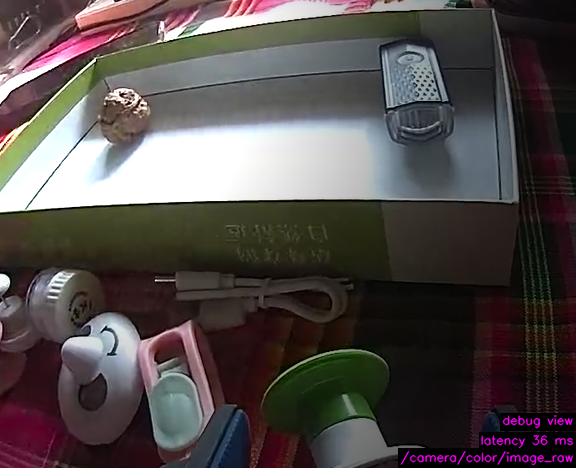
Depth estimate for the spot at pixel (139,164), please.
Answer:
roughly 0.254 m
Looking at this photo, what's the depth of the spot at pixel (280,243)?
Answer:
roughly 0.160 m
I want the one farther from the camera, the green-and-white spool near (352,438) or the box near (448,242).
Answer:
the box
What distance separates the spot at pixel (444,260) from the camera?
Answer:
roughly 0.148 m
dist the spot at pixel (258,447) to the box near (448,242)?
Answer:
roughly 0.080 m
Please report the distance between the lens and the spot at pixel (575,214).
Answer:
roughly 0.164 m
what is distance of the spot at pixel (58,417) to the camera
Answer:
roughly 0.159 m
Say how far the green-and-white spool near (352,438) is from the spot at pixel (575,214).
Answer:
roughly 0.120 m
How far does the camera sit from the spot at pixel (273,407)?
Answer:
roughly 0.118 m
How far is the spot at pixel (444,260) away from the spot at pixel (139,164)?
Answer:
roughly 0.168 m
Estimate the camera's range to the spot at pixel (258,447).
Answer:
roughly 0.134 m
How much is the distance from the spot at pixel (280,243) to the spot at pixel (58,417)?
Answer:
roughly 0.099 m
